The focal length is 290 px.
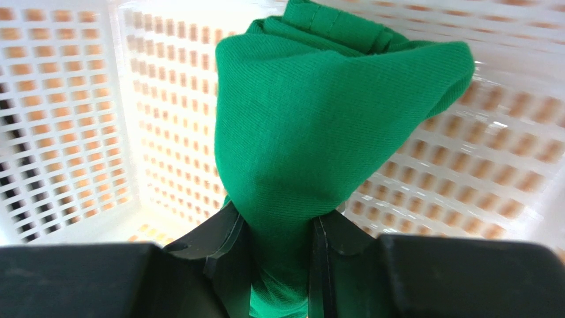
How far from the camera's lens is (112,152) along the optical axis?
0.26 metres

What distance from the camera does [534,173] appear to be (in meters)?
0.13

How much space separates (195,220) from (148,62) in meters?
0.14

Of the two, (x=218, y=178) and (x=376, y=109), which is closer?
(x=376, y=109)

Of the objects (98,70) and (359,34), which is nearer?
(359,34)

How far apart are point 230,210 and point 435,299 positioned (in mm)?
83

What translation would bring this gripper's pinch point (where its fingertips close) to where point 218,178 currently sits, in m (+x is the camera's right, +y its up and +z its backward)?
(-0.048, 0.001, -0.080)

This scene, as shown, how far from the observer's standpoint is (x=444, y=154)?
0.475 feet

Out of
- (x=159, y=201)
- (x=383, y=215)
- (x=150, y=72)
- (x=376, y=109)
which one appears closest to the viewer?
(x=376, y=109)

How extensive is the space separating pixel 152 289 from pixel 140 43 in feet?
0.71

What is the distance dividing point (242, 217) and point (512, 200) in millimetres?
134

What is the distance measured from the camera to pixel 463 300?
0.097 feet

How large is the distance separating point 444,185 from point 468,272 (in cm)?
13.8

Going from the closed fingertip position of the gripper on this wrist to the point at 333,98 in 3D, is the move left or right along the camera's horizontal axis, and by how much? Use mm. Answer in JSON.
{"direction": "right", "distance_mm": 17}

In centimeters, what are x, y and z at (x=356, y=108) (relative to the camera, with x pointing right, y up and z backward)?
(2.4, 1.5, -8.8)

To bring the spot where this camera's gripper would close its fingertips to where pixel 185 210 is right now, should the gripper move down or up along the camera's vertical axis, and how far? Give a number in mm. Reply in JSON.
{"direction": "down", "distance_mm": 33}

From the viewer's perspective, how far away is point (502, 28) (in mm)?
115

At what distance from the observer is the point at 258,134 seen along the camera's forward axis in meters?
0.10

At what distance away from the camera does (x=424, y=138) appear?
146 mm

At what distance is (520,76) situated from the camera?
4.67 inches

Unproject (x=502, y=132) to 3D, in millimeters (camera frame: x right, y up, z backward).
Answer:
(103, 12, -130)

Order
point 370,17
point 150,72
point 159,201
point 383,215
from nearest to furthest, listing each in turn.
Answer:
point 370,17
point 383,215
point 150,72
point 159,201

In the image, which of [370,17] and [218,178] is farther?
[218,178]

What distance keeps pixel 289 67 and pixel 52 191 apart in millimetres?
247

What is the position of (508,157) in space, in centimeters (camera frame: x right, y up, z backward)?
(10.8, 0.0, -13.3)

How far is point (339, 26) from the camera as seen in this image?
11.6 centimetres

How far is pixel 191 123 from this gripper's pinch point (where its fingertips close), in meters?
0.10
